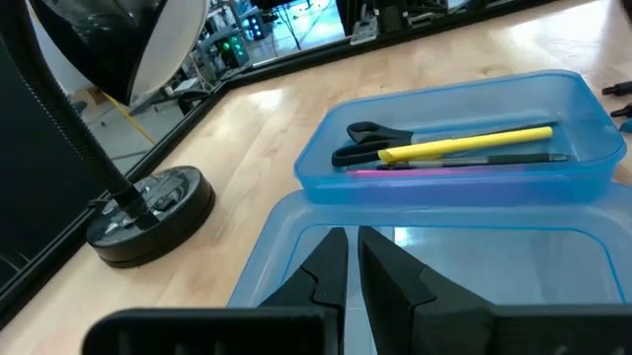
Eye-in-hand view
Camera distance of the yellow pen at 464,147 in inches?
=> Roughly 11.1 inches from the viewpoint.
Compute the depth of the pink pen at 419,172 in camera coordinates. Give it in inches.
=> I'd estimate 9.4 inches.
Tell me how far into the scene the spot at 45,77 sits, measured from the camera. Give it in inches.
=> Estimated at 10.3 inches.
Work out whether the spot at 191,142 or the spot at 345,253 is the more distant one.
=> My answer is the spot at 191,142.
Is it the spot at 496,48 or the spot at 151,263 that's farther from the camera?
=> I'd go with the spot at 496,48.
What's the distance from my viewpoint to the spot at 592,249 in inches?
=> About 7.1 inches from the camera.
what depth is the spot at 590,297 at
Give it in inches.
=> Maybe 6.4 inches.
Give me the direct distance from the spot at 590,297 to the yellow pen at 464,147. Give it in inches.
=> They're about 5.9 inches apart.
